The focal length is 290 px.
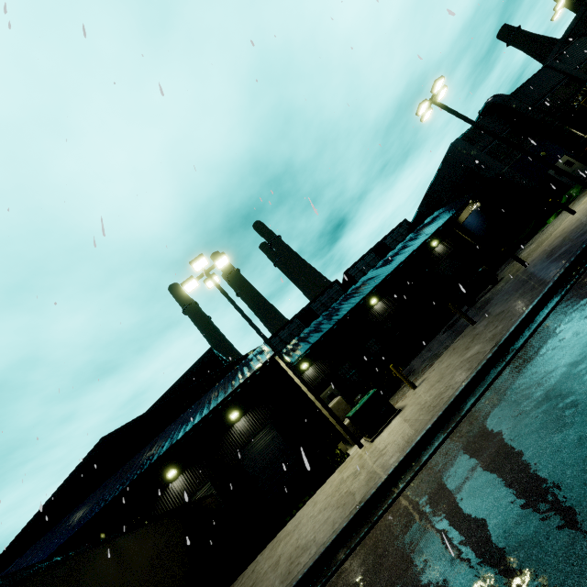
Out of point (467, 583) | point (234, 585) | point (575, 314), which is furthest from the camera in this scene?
point (234, 585)

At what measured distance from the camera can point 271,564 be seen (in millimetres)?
7898

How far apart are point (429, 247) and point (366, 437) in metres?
25.6

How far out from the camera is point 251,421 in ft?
64.2

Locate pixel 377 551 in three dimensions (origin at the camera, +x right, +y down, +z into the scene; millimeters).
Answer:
(1367, 4206, 4781)

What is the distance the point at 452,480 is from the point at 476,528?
4.29ft

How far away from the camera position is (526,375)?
551 centimetres

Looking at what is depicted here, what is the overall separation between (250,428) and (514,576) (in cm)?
1857

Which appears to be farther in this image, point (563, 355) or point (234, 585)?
point (234, 585)

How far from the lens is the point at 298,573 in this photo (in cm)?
582

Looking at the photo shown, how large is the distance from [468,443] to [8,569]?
25611 millimetres

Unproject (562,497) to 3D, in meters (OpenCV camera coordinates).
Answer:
(2.63, 2.00, 2.87)

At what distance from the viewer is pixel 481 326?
10.5 m

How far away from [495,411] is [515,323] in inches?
129

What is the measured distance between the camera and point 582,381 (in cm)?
404

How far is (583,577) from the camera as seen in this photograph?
220 cm

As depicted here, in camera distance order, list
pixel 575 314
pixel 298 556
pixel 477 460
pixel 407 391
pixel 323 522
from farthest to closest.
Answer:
pixel 407 391 > pixel 323 522 > pixel 298 556 > pixel 575 314 > pixel 477 460

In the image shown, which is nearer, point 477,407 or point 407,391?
point 477,407

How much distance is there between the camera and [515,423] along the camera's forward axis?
179 inches

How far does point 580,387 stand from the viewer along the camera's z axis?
398 centimetres

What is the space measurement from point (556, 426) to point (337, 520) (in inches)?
197

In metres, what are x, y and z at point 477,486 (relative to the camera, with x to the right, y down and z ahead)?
(2.54, 2.67, 4.05)

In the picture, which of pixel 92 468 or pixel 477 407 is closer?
pixel 477 407
